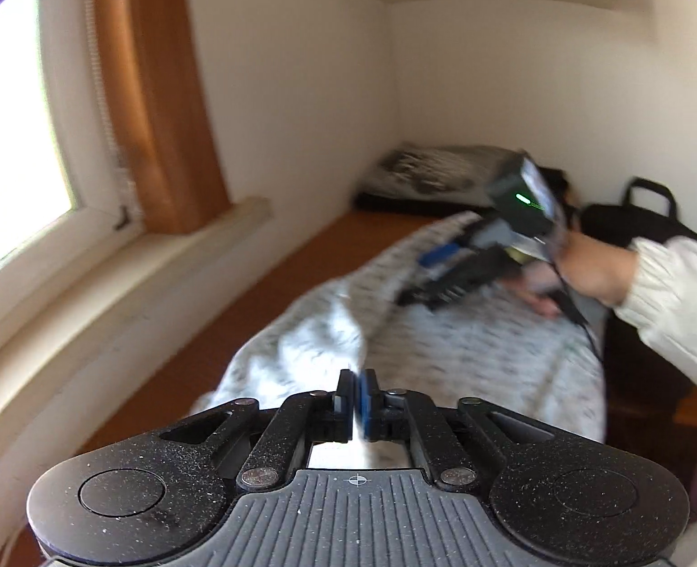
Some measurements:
Operator: Any idea how far pixel (x=561, y=304) is from pixel (x=463, y=90), in inches?
Robot: 25.4 inches
Operator: Which of these is closer to the viewer: pixel (x=259, y=422) or pixel (x=376, y=329)?
Robot: pixel (x=259, y=422)
Operator: From this vantage point, how far off is pixel (x=465, y=158), in inches?
Robot: 24.9 inches
